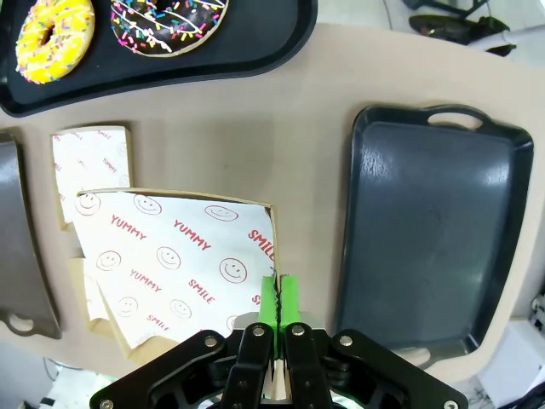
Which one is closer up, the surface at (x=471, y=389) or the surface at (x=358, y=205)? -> the surface at (x=358, y=205)
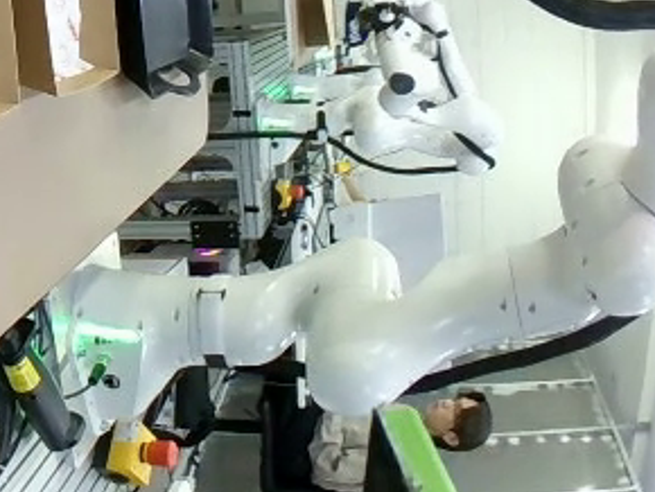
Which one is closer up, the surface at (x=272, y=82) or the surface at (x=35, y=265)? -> the surface at (x=35, y=265)
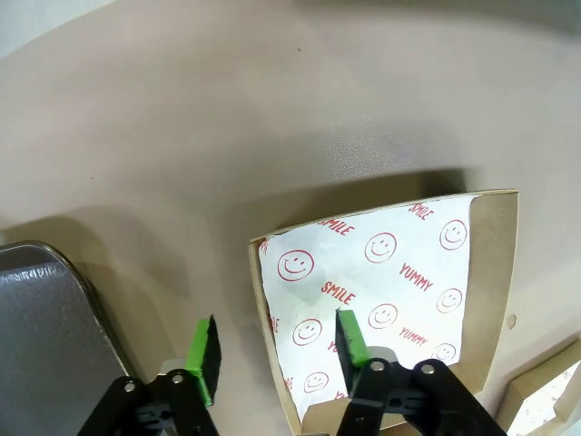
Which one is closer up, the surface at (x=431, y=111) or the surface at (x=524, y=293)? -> the surface at (x=431, y=111)
